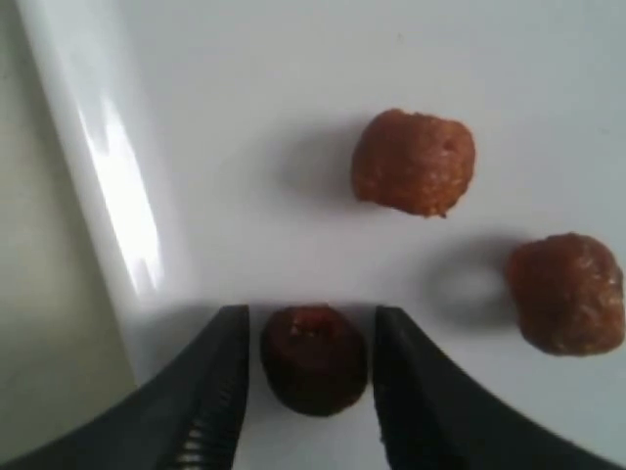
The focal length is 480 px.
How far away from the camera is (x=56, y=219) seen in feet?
0.42

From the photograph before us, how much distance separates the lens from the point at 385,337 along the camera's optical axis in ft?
0.34

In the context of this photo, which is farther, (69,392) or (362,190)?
(69,392)

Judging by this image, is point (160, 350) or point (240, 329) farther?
point (160, 350)

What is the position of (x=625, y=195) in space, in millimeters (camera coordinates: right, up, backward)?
(72, 4, -112)

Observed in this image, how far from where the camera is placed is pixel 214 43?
0.11 m

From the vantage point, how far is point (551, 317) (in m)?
0.10

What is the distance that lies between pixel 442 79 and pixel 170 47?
6.4 cm

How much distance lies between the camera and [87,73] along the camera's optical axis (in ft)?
0.38

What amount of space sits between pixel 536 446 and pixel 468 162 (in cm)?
5.2

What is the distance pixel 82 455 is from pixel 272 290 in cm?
6.8

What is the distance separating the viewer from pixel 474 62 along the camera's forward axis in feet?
0.36

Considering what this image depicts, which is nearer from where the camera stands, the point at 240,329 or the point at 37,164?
the point at 240,329

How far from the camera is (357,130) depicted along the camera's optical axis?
0.376 ft

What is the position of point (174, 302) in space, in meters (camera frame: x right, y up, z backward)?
(-0.036, -0.023, -0.126)

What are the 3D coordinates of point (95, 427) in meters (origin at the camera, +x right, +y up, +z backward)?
(-0.030, -0.030, -0.067)

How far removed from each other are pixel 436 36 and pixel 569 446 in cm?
8.4

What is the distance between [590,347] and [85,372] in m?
0.13

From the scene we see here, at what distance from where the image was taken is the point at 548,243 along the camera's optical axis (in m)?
0.10

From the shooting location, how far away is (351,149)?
115 millimetres

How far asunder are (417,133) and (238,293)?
63mm
